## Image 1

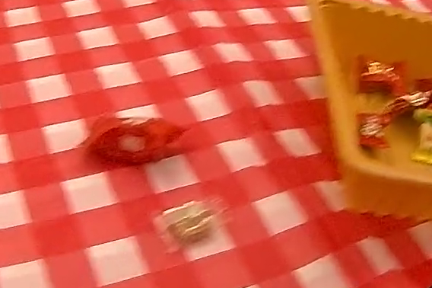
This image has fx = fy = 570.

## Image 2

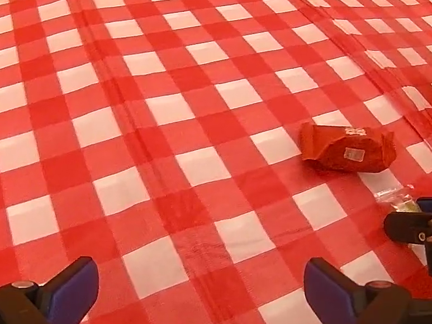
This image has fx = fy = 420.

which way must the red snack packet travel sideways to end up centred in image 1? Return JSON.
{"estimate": "right"}
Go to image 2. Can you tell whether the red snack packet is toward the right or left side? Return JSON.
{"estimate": "right"}
